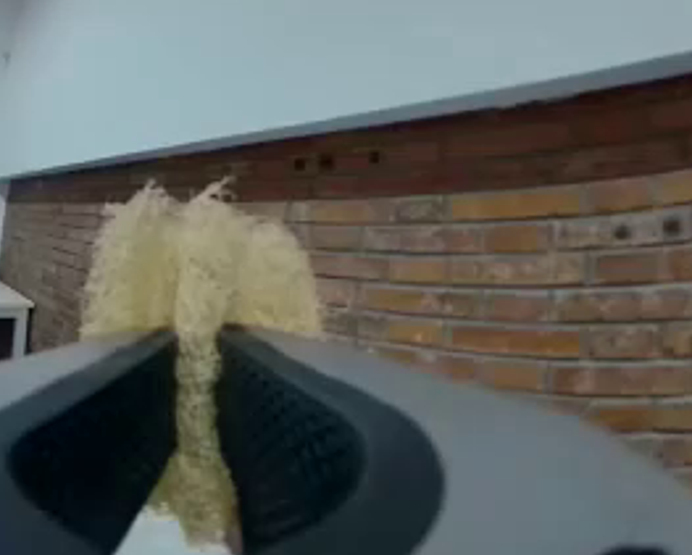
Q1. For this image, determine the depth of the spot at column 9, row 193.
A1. Depth: 74.6in.

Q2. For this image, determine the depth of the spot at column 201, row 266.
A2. Depth: 4.4in.

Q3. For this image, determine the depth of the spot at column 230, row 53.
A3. Depth: 32.7in.

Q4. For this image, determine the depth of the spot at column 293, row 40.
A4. Depth: 29.4in.

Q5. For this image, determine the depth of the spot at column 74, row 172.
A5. Depth: 57.1in.

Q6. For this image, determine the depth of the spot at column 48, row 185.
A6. Depth: 62.6in.

